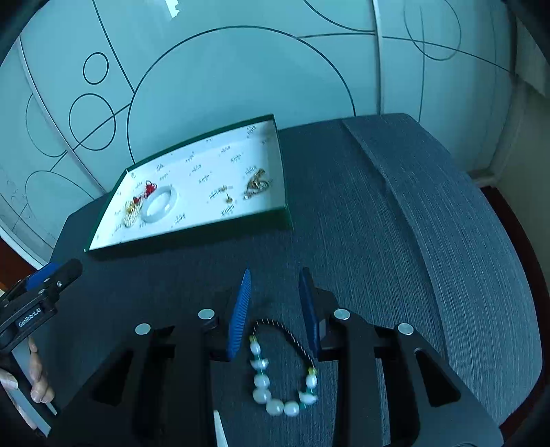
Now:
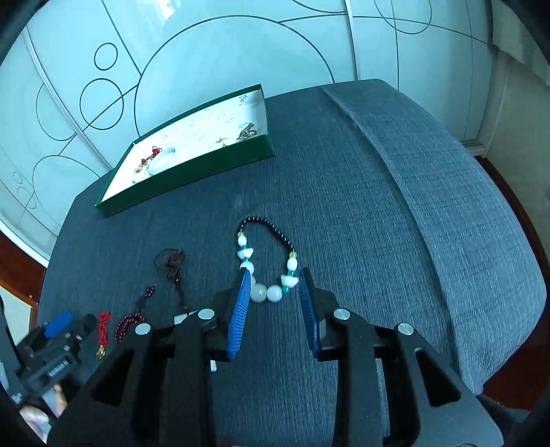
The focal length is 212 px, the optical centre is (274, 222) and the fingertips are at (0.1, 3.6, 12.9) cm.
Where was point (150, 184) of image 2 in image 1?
[144, 243]
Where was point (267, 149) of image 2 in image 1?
[285, 224]
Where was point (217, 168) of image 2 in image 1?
[223, 237]
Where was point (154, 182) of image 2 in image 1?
[150, 241]
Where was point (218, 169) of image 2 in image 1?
[223, 237]
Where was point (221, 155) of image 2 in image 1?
[229, 225]
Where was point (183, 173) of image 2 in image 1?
[183, 236]
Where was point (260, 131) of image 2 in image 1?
[273, 185]
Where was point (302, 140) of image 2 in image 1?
[326, 205]
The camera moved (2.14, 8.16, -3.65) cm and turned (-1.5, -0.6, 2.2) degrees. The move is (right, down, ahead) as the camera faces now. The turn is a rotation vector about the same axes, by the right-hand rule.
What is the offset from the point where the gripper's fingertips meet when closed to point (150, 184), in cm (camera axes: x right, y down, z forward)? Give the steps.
In image 1: (144, 243)
Lens distortion: too large to triangulate
Depth by eye ≈ 26.3 cm
Right of the camera ≈ -17.9 cm
Down from the camera ≈ -5.5 cm
From the fingertips = (right, down, depth) - fingertips = (-17.9, -5.5, 26.3) - (0.1, 3.6, 12.9) = (-18.0, -9.1, 13.4) cm
Would closing now pinch that exact spot? no
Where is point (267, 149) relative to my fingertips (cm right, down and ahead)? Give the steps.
In image 1: (285, 224)
Lens distortion: small
With the camera's turn undone = (285, 224) rotated by (1.5, 0.6, -2.2) degrees = (287, 218)
Parallax in y = 218 - 149 = 69 px
Pixels from centre = 218 - 222 = -4 px
Depth = (focal length × move down - pixels from centre × move ahead) / parallax = (212 × 8.16 - (-4) × (-3.65)) / 69 = (1729.92 - 14.6) / 69 = 1715.32 / 69 = 24.9 cm
Right of the camera ≈ -0.9 cm
Down from the camera ≈ -8.9 cm
From the fingertips = (right, down, depth) - fingertips = (-0.9, -8.9, 24.9) - (0.1, 3.6, 12.9) = (-1.0, -12.5, 12.0) cm
Would closing now pinch that exact spot? no
